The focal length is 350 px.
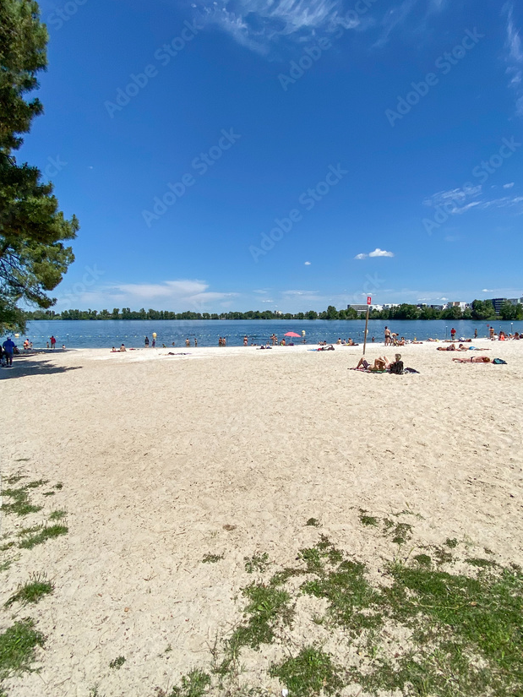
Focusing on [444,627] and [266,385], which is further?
[266,385]

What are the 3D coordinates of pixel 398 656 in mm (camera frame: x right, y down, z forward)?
(1096, 2467, 2713)

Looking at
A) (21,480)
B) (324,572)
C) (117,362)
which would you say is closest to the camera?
(324,572)

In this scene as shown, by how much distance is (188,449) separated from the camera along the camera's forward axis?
7.25m

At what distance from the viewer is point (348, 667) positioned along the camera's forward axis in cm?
265

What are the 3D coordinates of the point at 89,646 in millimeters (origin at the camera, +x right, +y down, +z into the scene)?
(-1436, 2511, 2925)

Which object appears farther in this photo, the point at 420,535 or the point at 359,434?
the point at 359,434

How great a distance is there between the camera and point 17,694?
2537mm

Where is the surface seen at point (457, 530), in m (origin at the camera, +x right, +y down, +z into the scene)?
(2.53, 2.35, 4.37)

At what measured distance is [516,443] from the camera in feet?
22.7

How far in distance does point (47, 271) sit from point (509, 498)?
25.8 m

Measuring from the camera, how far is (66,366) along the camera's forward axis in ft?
74.1

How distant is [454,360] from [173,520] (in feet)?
67.6

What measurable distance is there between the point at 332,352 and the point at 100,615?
27327 mm

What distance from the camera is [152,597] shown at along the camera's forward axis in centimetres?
345

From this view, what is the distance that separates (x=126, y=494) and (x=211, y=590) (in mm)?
2578

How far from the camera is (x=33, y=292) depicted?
23.1m

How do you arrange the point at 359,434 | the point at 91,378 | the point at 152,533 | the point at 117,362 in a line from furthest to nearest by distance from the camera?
the point at 117,362, the point at 91,378, the point at 359,434, the point at 152,533

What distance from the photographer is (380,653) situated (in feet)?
9.03

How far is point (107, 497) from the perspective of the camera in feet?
17.8

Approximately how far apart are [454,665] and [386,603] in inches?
27.5

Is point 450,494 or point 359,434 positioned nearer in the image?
point 450,494

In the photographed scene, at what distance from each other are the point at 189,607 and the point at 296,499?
2.30 metres
